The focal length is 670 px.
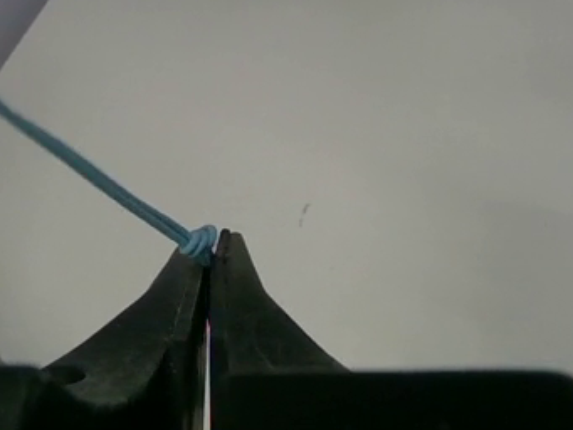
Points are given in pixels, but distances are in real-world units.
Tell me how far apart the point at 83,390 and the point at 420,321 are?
0.258m

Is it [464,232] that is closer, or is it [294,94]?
[464,232]

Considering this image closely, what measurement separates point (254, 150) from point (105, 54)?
217mm

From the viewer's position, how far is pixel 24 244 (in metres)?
0.495

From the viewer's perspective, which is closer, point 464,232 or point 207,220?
point 464,232

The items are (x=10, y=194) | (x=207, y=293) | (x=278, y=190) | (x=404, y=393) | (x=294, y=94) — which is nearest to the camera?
(x=404, y=393)

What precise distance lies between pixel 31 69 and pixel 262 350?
596mm

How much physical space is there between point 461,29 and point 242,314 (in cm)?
31.0

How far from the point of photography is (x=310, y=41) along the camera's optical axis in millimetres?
424

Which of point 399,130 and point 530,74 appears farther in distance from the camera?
point 399,130

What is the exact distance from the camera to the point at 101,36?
22.23 inches

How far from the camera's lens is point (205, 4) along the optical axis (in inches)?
19.70

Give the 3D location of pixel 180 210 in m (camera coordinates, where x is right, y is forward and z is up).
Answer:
(-0.068, 0.422, 0.003)

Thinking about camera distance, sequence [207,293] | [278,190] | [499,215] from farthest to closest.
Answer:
1. [278,190]
2. [499,215]
3. [207,293]

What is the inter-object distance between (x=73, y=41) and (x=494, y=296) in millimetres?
451

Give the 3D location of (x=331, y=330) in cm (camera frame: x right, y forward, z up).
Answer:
(2.2, 33.3, -5.6)

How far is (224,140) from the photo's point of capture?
1.404 ft

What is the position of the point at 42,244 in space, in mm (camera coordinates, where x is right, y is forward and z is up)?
(-181, 484, -22)

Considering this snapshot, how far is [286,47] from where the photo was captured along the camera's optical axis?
43.3cm

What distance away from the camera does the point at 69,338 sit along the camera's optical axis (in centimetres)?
42.7

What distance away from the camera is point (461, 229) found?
318mm

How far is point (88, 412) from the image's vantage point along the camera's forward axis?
0.041m

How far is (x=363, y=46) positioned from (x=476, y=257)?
0.506ft
